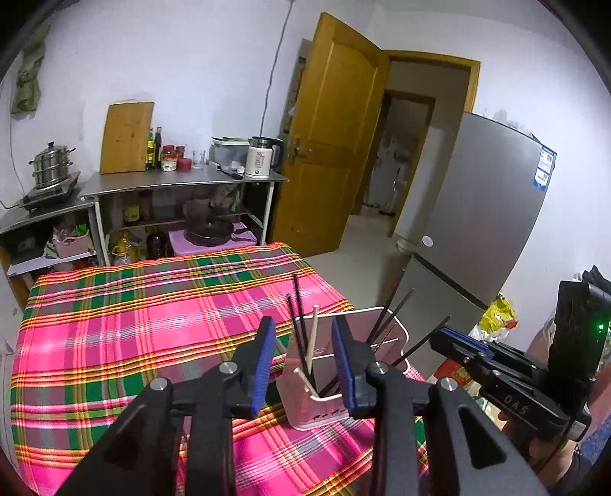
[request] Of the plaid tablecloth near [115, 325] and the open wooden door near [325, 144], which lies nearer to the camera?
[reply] plaid tablecloth
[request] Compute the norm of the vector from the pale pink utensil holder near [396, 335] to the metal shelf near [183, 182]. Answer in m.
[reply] 1.119
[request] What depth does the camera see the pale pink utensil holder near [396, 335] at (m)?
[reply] 0.295
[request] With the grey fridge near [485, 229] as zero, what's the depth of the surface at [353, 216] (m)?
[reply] 2.542
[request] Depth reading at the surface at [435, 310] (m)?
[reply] 1.028
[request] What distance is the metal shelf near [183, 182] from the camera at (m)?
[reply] 1.005
